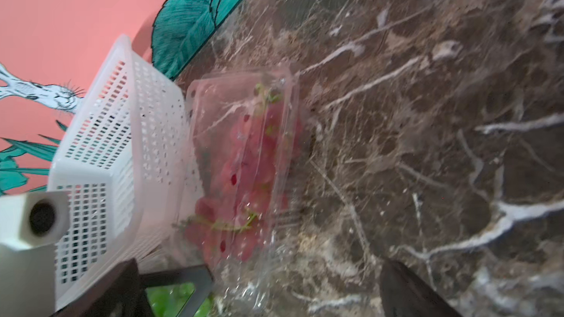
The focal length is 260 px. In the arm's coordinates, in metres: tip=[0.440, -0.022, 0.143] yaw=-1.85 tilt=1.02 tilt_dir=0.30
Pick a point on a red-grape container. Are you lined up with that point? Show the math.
Red-grape container: pixel (240, 106)
Where the gripper would land if lowered straight down: (378, 249)
Error right in the image ≈ -0.137 m
Error up in the image ≈ 0.139 m
Image right, in the arm's axes = (cos(yaw), sin(yaw)) = (cos(-1.85), sin(-1.85)) = (-0.276, -0.961)
Image up, in the arm's axes = (-sin(yaw), cos(yaw)) = (0.961, -0.276)
Move = error right × image right + error up × image up = -0.137 × (-0.276, -0.961) + 0.139 × (0.961, -0.276) = (0.171, 0.093) m
New position = tip + move = (0.440, -0.022) + (0.171, 0.093) = (0.611, 0.071) m
Distance to move = √(0.171² + 0.093²) = 0.195 m
Lined up (within 0.02 m)? 0.195 ≥ 0.02, so no
